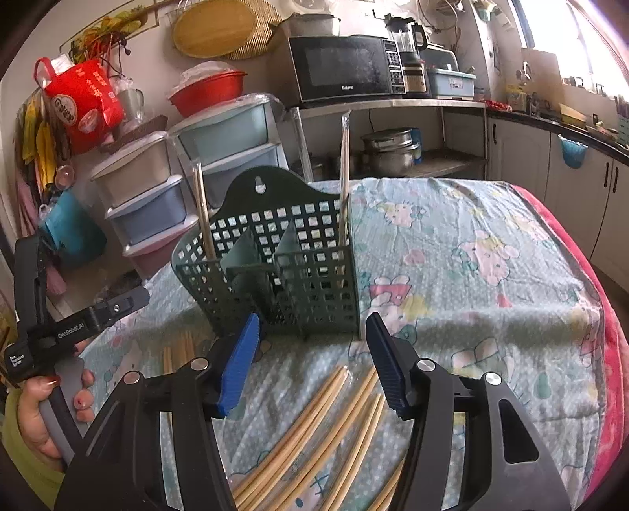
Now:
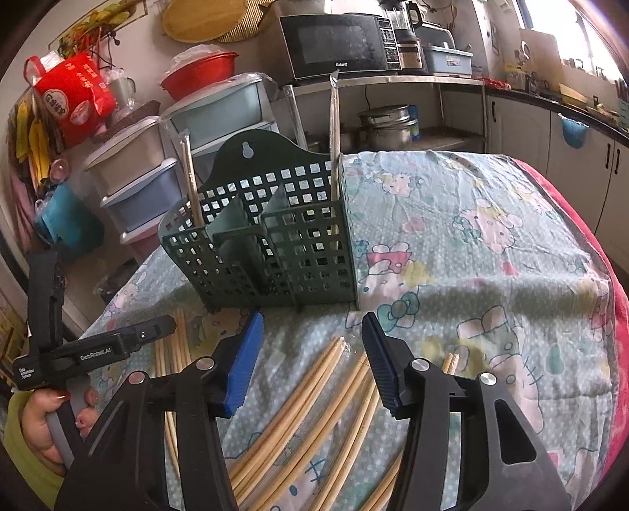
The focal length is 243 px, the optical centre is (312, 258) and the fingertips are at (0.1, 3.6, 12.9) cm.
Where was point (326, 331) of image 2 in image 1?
[331, 359]
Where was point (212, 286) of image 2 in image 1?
[221, 313]
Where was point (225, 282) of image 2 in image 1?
[234, 310]
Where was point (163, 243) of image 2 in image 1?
[175, 270]
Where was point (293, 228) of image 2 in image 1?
[304, 267]
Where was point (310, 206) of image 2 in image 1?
[321, 248]
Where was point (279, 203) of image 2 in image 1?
[289, 239]
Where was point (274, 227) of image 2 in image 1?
[286, 265]
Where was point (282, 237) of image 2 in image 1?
[293, 274]
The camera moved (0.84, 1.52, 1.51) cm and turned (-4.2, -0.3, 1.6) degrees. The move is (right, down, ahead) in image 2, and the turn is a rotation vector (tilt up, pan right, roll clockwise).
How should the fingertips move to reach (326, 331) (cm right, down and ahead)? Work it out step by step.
In image 1: (331, 359)
Lens distortion: small
Without the rotation = (331, 359) rotated by (4.2, 0.3, -1.6) degrees = (334, 338)
Disparity in x = 334 - 326 = 8 px, too small to triangulate
Depth: about 20.6 cm
Right of the camera: about 1.3 cm
Down from the camera: about 6.4 cm
Offset = (right, down, depth) - fingertips = (1.3, 6.4, 20.6) - (0.1, 3.6, 12.9) = (1.2, 2.8, 7.7) cm
Would closing now pinch that exact spot? no
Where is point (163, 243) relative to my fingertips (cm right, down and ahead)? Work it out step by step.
In image 1: (175, 270)
Lens distortion: too large to triangulate
Depth: about 20.2 cm
Right of the camera: about -14.4 cm
Down from the camera: about -1.4 cm
Offset = (right, down, depth) - fingertips = (-14.4, -1.4, 20.2) - (0.1, 3.6, 12.9) = (-14.5, -5.0, 7.3) cm
Would closing now pinch that exact spot? no
